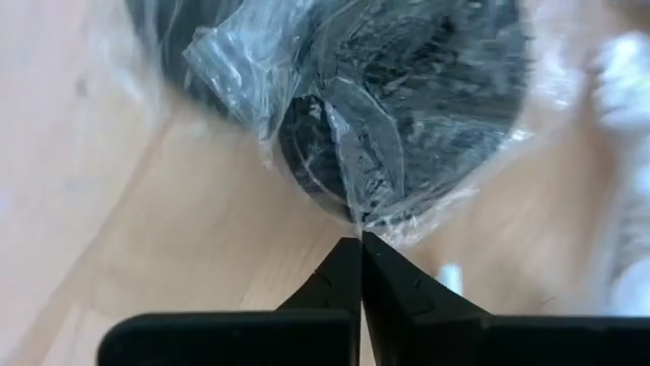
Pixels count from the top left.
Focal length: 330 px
How far into the scene is the spot at (x=388, y=74), counting from the camera? Roughly is fine. Write numbers in words.
Answer: Eleven centimetres.
Not the pixel distance, the real one: how far is the spot at (x=566, y=289) from the spot at (x=470, y=216)? Roughly is fine. Write numbers in words.
Answer: Six centimetres.
Say which is nearer to the lens: the spot at (x=275, y=27) or the spot at (x=566, y=289).
Answer: The spot at (x=275, y=27).
Give the depth of the spot at (x=174, y=198) relative to the camera. Roughly is fine. Write numbers in words.
Answer: Eleven centimetres.
distance camera the spot at (x=470, y=216)
Roughly is fine. Write numbers in words.
Answer: Thirteen centimetres.
how far behind the spot at (x=111, y=206), depth-wise, is the spot at (x=556, y=157)? Roughly is fine. Write numbers in words.
Answer: Three centimetres.
